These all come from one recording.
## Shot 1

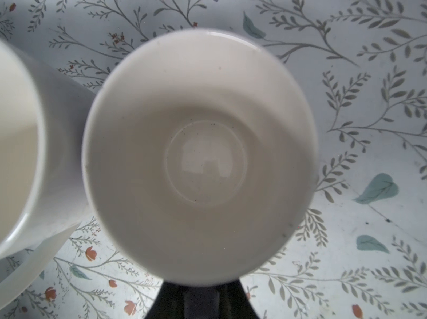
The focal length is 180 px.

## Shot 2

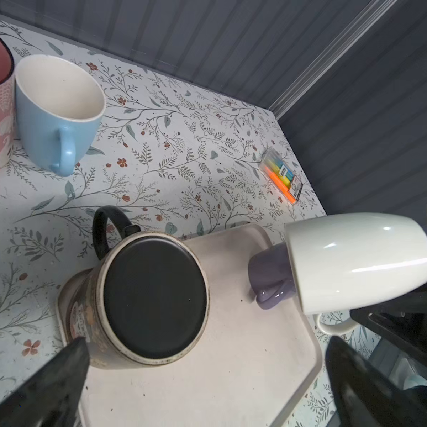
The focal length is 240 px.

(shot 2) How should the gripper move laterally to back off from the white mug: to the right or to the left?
Left
